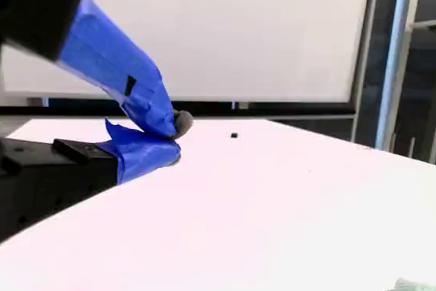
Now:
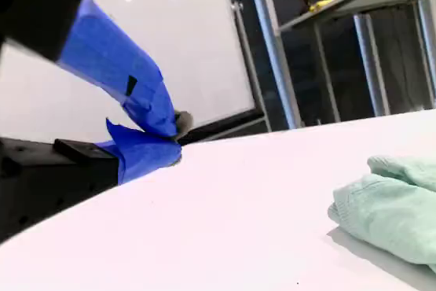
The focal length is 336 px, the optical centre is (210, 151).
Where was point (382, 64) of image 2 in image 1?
out of view
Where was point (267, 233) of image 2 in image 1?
[300, 280]
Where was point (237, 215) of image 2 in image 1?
[277, 239]
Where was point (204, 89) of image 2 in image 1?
[300, 70]
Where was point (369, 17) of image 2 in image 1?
out of view
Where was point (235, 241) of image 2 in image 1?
[263, 274]
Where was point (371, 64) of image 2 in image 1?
out of view
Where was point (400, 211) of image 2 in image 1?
out of view
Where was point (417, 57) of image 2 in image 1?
out of view
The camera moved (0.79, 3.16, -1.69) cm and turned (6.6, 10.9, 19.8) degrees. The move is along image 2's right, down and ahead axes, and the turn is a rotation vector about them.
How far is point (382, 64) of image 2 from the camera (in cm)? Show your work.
In image 1: out of view, so can't triangulate
Depth by eye ≈ 161.9 cm
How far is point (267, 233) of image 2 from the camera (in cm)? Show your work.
In image 1: (300, 280)
Lens distortion: too large to triangulate
Depth by eye ≈ 21.3 cm
